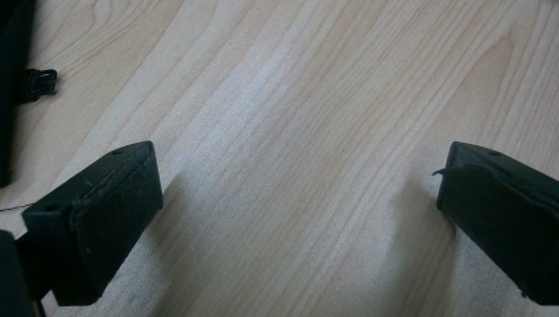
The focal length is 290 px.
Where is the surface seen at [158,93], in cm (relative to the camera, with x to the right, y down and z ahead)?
(-4.7, -2.6, 11.1)

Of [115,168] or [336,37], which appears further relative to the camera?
[336,37]

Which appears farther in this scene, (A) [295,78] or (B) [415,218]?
(A) [295,78]

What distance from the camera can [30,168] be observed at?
9.9cm

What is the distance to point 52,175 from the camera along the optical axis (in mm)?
98

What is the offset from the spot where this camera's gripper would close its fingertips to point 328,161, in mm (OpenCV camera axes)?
(8, -1, -10)

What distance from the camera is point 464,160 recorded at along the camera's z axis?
0.253ft

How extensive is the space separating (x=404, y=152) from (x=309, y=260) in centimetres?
5.1

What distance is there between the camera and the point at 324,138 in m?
0.105

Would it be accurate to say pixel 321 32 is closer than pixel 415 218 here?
No

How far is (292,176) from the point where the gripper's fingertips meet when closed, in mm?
14

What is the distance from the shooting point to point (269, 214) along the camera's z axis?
0.094m

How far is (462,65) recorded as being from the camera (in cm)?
11.8

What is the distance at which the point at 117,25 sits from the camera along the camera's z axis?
0.125 meters

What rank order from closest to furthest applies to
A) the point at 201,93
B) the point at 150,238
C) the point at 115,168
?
1. the point at 115,168
2. the point at 150,238
3. the point at 201,93

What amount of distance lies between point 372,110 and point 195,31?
8.2cm

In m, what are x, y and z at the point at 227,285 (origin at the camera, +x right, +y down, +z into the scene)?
(-0.016, 0.038, 0.085)

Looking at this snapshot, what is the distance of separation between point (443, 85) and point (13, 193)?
16.2cm

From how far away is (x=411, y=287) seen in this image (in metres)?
0.086

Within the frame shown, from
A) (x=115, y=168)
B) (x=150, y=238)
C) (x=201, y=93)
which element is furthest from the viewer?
(x=201, y=93)

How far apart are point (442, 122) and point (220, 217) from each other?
88 millimetres

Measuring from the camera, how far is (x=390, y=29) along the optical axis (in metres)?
0.126

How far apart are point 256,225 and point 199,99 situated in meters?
0.053

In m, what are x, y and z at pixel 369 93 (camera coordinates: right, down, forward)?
(0.035, -0.026, 0.113)

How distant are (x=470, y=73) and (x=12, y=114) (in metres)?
0.177

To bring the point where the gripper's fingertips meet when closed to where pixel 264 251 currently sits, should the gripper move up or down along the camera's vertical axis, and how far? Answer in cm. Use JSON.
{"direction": "down", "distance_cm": 2.7}

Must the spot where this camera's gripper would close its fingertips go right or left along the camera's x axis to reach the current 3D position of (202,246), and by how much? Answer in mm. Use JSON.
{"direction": "left", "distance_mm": 34}
